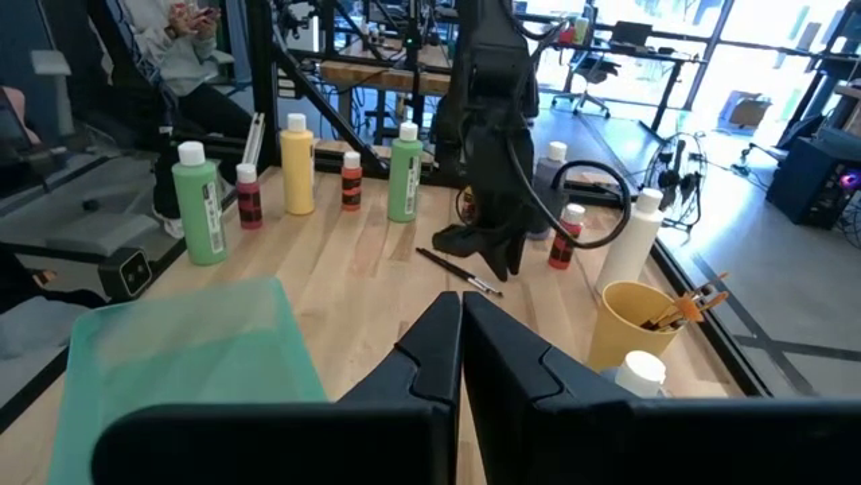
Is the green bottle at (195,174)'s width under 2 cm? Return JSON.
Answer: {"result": false}
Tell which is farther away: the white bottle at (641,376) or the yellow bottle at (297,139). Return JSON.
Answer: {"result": "yellow bottle"}
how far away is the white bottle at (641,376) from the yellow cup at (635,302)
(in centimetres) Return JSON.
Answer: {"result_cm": 12.8}
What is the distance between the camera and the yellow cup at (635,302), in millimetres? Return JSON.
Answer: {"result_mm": 477}
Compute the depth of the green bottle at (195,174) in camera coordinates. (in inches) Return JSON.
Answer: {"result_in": 21.0}
